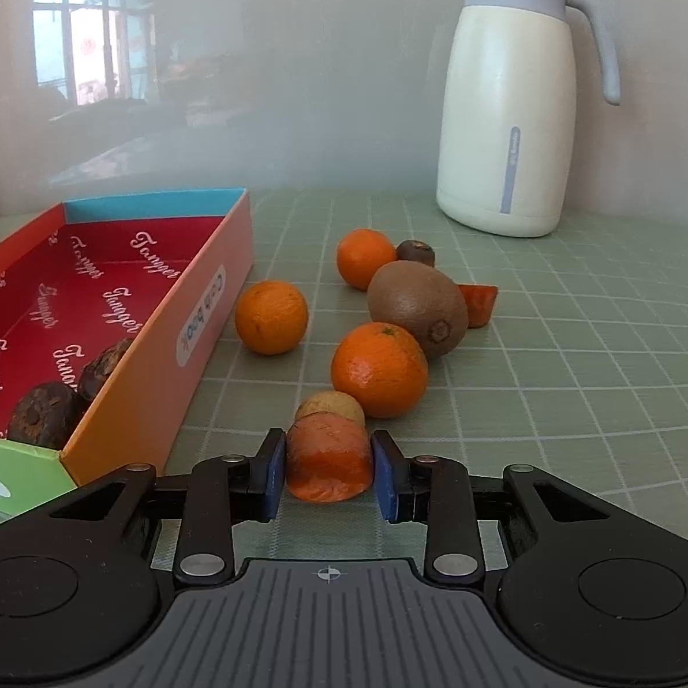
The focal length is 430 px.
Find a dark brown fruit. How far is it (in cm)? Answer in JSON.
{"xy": [411, 295], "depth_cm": 19.7}
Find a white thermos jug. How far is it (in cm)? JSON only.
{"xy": [510, 87], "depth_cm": 28.7}
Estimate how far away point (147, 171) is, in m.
0.478
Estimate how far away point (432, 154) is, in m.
0.444
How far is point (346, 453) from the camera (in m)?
0.127
